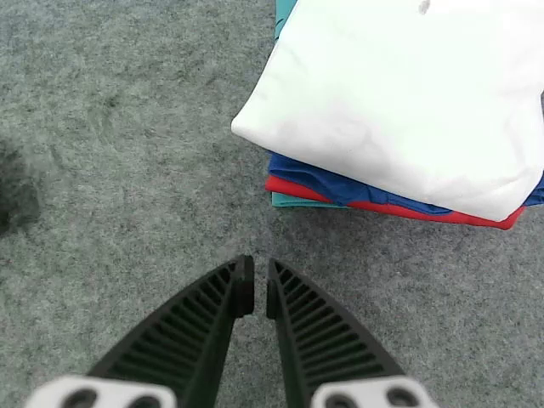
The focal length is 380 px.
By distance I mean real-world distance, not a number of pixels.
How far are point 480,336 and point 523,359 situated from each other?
1.05 inches

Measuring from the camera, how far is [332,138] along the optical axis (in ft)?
0.601

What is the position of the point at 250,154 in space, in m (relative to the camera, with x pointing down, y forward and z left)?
(-0.033, 0.250, 0.020)

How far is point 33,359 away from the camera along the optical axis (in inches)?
7.79

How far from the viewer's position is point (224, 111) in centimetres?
26.0

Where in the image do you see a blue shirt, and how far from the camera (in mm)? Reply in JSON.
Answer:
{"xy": [305, 171], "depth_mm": 204}

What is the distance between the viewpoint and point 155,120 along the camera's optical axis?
253 millimetres

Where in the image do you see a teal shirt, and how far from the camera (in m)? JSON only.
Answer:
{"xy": [290, 201], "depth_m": 0.231}

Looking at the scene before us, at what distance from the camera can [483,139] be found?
0.573ft

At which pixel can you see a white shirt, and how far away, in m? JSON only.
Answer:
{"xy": [408, 94], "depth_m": 0.186}

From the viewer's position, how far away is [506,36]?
187 mm

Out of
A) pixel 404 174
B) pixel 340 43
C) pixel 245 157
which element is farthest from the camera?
pixel 245 157

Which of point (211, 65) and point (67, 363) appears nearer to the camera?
point (67, 363)

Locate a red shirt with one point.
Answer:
(475, 221)

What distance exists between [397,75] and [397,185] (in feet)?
0.180

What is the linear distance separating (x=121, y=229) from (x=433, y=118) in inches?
7.07

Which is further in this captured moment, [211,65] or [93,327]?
[211,65]

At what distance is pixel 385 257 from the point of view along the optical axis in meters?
0.232

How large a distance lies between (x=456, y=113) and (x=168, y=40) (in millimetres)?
204

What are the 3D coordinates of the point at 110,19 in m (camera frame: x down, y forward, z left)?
(-0.135, 0.281, 0.124)

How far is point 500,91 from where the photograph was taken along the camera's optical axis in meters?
0.180
